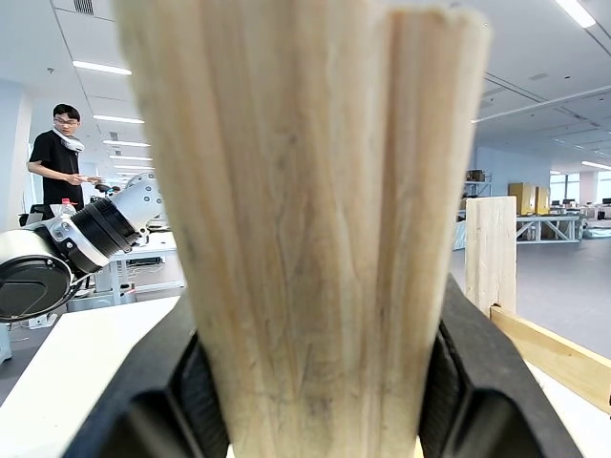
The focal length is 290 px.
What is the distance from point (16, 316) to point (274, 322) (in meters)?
0.34

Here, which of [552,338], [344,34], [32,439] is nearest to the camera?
[344,34]

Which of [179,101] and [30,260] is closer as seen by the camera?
[179,101]

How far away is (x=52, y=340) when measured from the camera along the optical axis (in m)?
0.56

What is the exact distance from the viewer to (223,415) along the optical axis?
61 millimetres

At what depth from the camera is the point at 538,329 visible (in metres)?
0.22

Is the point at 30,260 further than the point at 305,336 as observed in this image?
Yes

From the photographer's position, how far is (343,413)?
6.1cm

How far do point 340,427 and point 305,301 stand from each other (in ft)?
0.10

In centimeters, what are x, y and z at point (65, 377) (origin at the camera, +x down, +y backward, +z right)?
(20.4, -43.6, -38.2)

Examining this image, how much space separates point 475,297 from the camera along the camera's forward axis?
10.34 inches

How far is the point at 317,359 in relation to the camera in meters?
0.06

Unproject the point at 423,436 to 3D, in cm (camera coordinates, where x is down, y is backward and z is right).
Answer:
(4.3, -6.4, 2.3)

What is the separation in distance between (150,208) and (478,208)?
337 mm

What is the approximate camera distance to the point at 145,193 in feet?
1.05

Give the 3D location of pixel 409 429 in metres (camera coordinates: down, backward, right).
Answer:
(0.041, -0.063, 0.020)

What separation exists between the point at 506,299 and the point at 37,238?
1.434 ft

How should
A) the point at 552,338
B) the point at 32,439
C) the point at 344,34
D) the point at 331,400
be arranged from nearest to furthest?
the point at 344,34 < the point at 331,400 < the point at 552,338 < the point at 32,439

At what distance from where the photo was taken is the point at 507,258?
26.6 centimetres

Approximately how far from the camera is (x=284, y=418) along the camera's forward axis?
6.2cm

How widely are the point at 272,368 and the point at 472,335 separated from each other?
0.04m

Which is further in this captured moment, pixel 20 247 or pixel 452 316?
pixel 20 247

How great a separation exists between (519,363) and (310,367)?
0.04 meters
